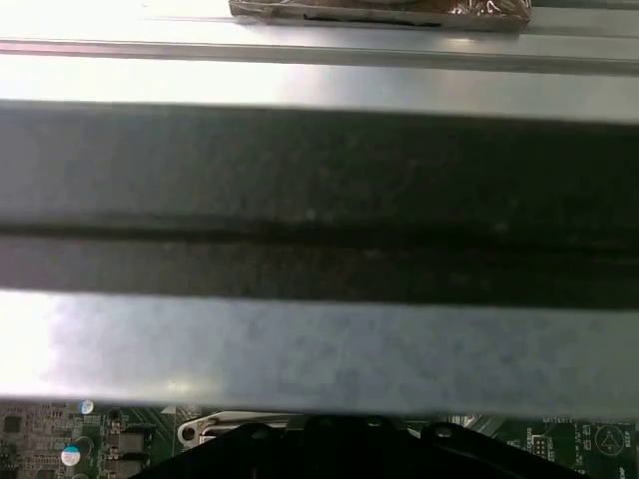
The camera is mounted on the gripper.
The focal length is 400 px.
distance the spot at pixel (616, 50) and the spot at pixel (125, 449)
Report lengths in millimetres. -> 312
What's the depth to the spot at pixel (616, 50)? Report lengths in millimetres. -> 214
How far from the camera would you say the spot at pixel (163, 54) is? Report lengths in millimetres. -> 212
